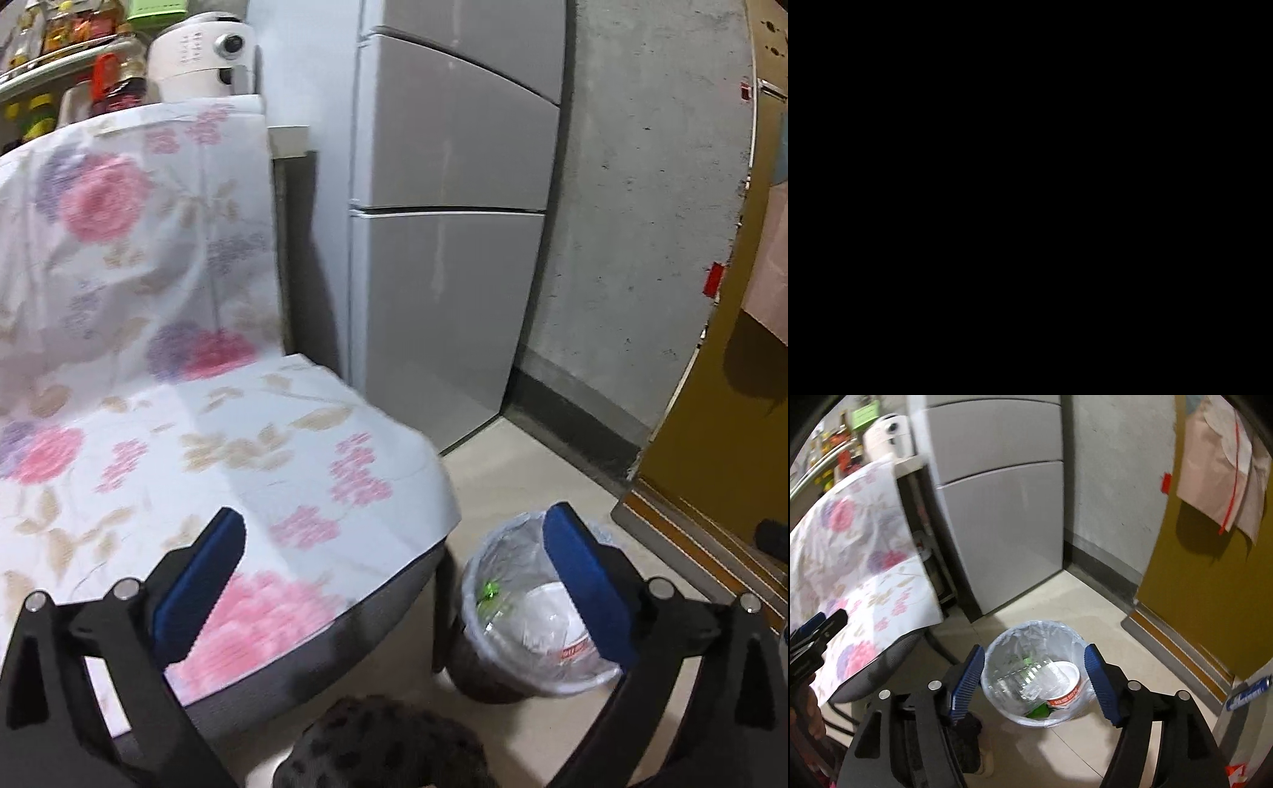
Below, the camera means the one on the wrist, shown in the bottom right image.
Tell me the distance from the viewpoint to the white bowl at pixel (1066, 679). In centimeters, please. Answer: It's about 52.1cm away.
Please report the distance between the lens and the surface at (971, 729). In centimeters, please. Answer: Maybe 42.1cm.
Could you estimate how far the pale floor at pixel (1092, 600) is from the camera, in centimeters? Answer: The pale floor at pixel (1092, 600) sits about 90.0cm away.
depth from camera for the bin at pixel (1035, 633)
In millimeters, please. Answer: I'd say 517mm.
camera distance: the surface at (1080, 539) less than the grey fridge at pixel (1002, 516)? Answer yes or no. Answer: no
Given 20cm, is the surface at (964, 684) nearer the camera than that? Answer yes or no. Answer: yes
